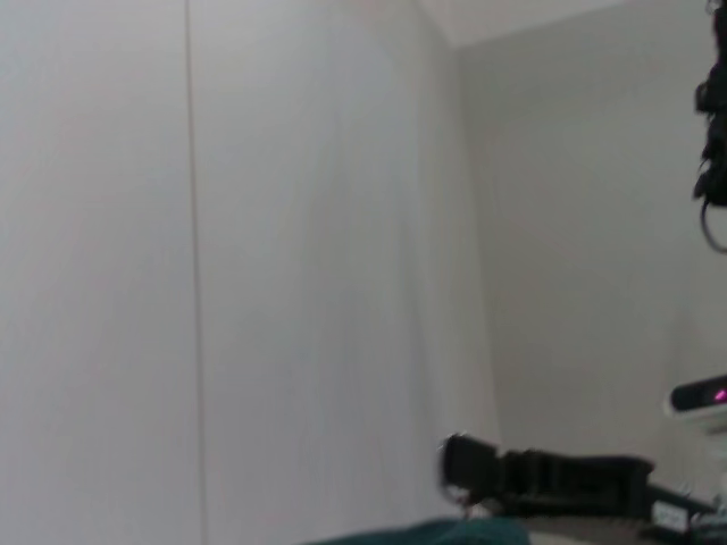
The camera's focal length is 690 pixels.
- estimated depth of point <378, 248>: 1131mm
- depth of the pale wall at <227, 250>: 746mm
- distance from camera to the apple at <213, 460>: No apple visible
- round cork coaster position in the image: No round cork coaster in this image
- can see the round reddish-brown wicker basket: No
